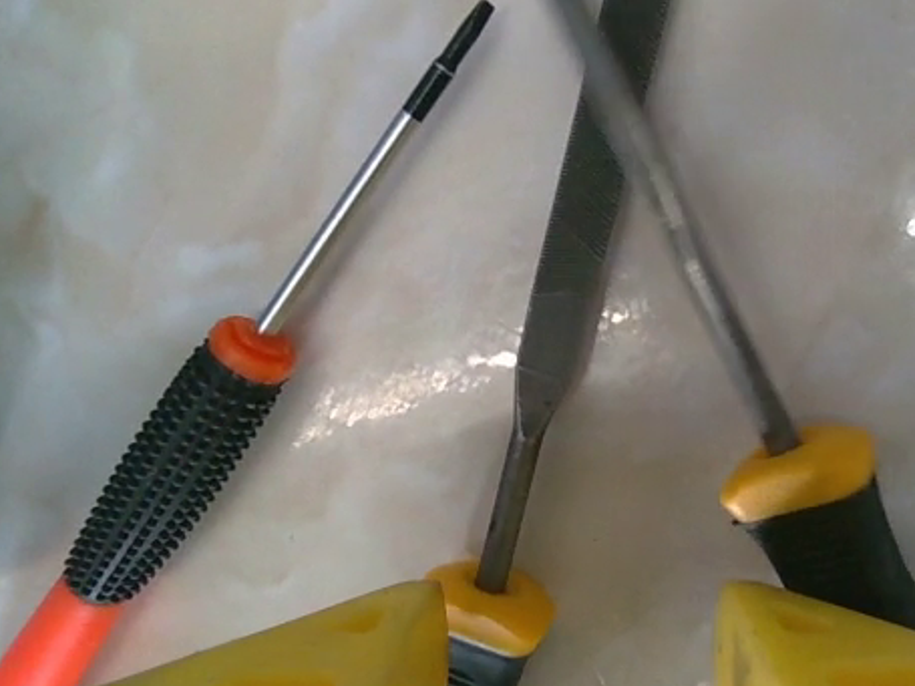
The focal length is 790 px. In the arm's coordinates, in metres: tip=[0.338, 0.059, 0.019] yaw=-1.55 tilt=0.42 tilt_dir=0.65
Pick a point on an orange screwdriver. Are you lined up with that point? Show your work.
Orange screwdriver: pixel (218, 403)
Where the gripper would land: (601, 585)
Gap right in the picture ≈ -0.048 m
Gap up in the picture ≈ 0.024 m
Picture right, in the arm's axes = (cos(yaw), sin(yaw)) = (cos(-1.55), sin(-1.55)) = (0.021, -1.000)
Picture up, in the arm's axes = (-sin(yaw), cos(yaw)) = (1.000, 0.021)
Move = gap right × picture right + gap up × picture up = -0.048 × (0.021, -1.000) + 0.024 × (1.000, 0.021) = (0.023, 0.049) m
Goal = tip + move = (0.338, 0.059) + (0.023, 0.049) = (0.361, 0.108) m
Distance to move = √(0.023² + 0.049²) = 0.054 m
Lined up (within 0.02 m)? 0.054 ≥ 0.02, so no
